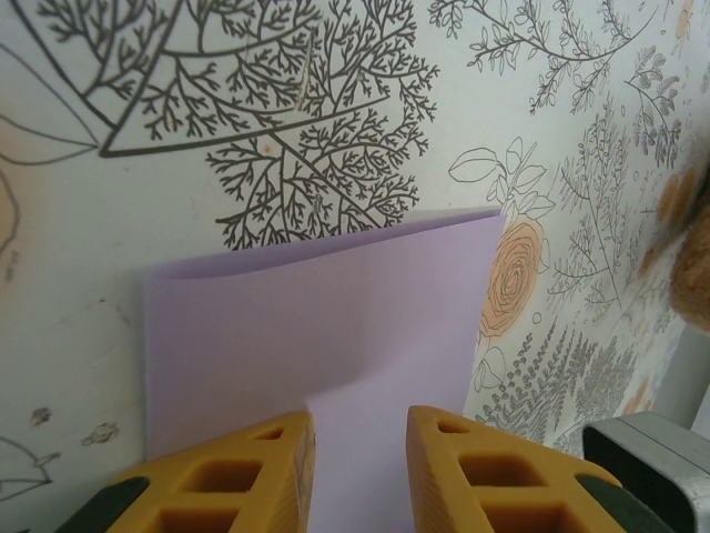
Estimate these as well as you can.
3D dist the surface at (463, 348) to the paper at (323, 312) (centimetres) = 6
distance from camera to the paper at (323, 312) (centimetres) = 9
camera-to-surface at (27, 87) distance (centimetres) = 5
